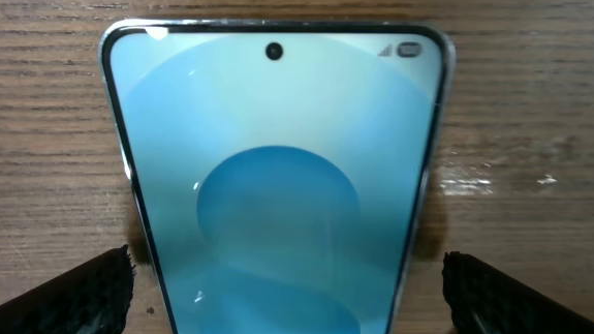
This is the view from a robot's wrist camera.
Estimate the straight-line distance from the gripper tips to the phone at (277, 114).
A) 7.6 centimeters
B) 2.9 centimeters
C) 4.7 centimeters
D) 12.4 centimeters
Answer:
C) 4.7 centimeters
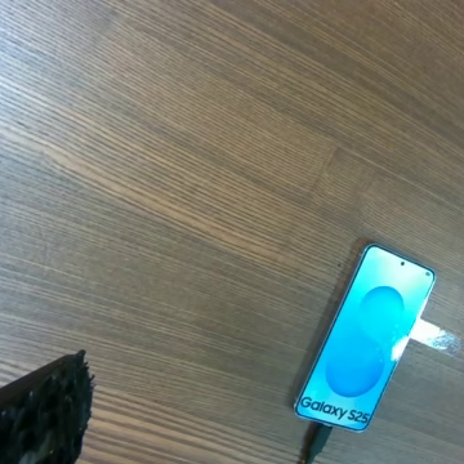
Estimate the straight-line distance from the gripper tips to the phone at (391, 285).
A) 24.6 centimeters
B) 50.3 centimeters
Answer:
A) 24.6 centimeters
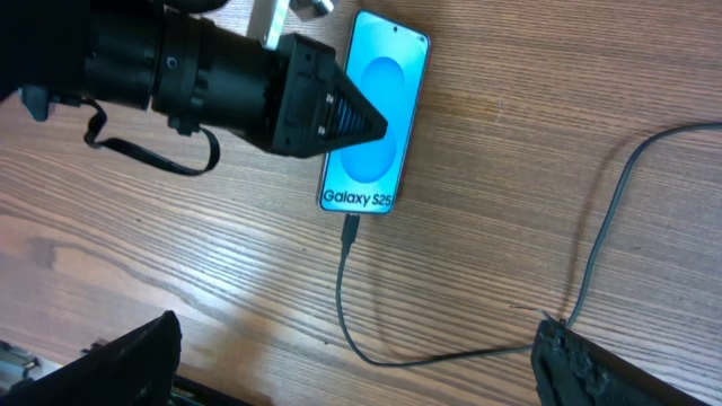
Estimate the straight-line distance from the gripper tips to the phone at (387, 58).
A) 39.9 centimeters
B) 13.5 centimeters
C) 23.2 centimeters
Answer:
C) 23.2 centimeters
